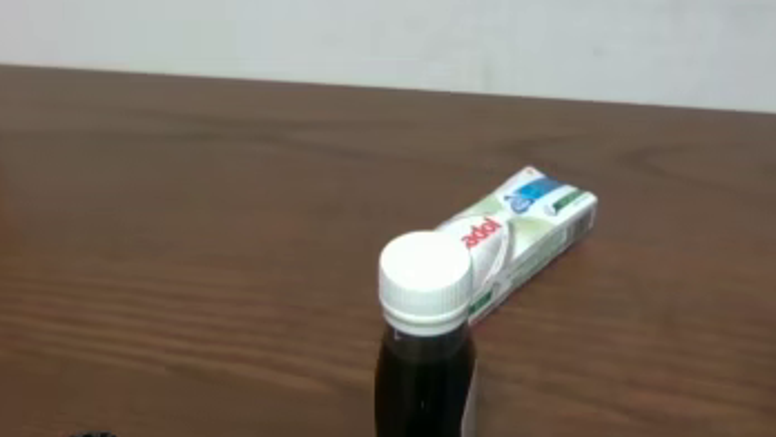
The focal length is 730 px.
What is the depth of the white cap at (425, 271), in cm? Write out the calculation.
Physical size ≈ 3.3 cm
Edges: (425, 232), (425, 335)
Apparent size = 335 − 232 = 103 px
Distance = focal length × physical size / apparent size = 730 × 3.3 / 103 = 23.4 cm
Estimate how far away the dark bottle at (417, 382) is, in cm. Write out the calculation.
Physical size ≈ 3.4 cm
Edges: (375, 382), (473, 384)
Apparent size = √((473 − 375)² + (384 − 382)²) = 98 px
Distance = focal length × physical size / apparent size = 730 × 3.4 / 98 = 25.3 cm
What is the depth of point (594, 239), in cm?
43.8
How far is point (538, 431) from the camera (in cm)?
31.2
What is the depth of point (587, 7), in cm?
57.2
